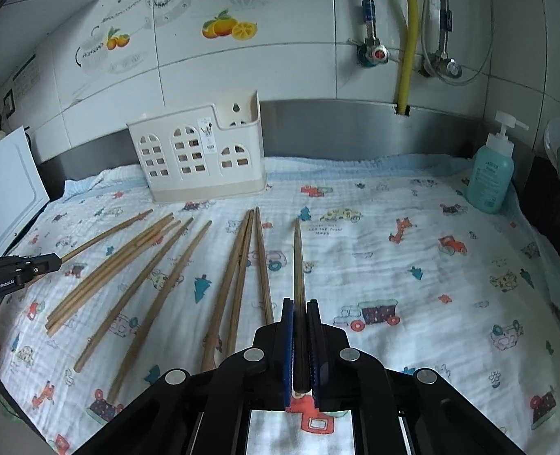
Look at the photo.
larger camera distance the spot at pixel <141, 325> or the teal soap bottle at pixel <491, 174> - the teal soap bottle at pixel <491, 174>
estimated depth of the spot at pixel <186, 57> - 0.369 metres
range to the spot at pixel <123, 123> - 0.449 metres
nearer item, the spot at pixel <239, 439> vs the spot at pixel <487, 206> - the spot at pixel <239, 439>
